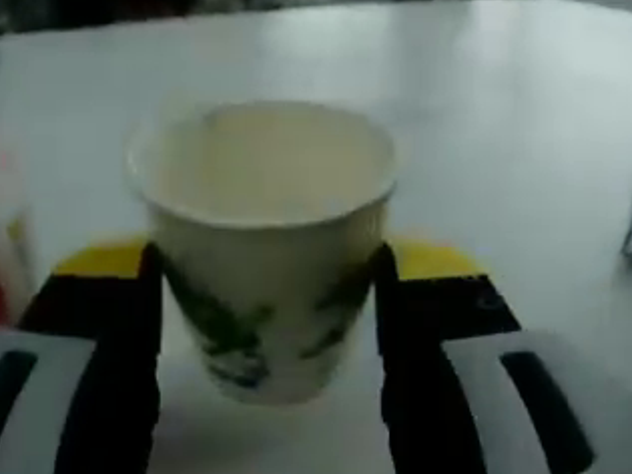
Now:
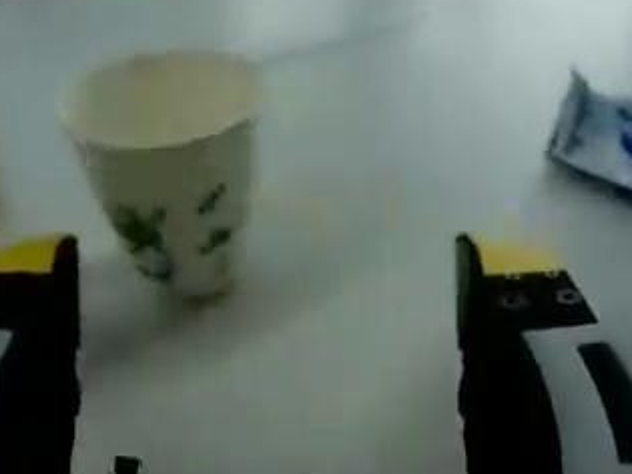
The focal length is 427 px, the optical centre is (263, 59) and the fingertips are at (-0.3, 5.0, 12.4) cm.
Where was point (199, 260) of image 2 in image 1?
[299, 365]
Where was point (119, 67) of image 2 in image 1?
[192, 121]
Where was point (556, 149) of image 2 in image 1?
[630, 245]
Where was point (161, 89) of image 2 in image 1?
[250, 150]
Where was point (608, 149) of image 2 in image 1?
out of view
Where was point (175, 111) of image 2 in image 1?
[274, 181]
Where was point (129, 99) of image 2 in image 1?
[211, 161]
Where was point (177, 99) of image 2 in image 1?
[274, 165]
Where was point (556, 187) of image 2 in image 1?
[629, 285]
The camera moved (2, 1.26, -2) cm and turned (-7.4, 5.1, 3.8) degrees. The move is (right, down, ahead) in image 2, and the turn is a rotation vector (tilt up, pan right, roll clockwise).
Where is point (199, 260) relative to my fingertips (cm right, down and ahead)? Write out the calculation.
In image 1: (299, 365)
Lens distortion: too large to triangulate
Estimated depth ≈ 12.9 cm
Right of the camera ≈ -2.1 cm
Down from the camera ≈ 6.6 cm
Offset = (right, down, depth) − fingertips = (-2.1, 6.6, 12.9) − (-0.3, 5.0, 12.4) = (-1.8, 1.6, 0.5) cm
Between the fingers? maybe
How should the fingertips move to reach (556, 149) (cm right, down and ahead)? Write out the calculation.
In image 1: (630, 245)
Lens distortion: too large to triangulate
Estimated depth ≈ 18.7 cm
Right of the camera ≈ 15.8 cm
Down from the camera ≈ 4.8 cm
Offset = (right, down, depth) − fingertips = (15.8, 4.8, 18.7) − (-0.3, 5.0, 12.4) = (16.1, -0.2, 6.3) cm
Between the fingers? no
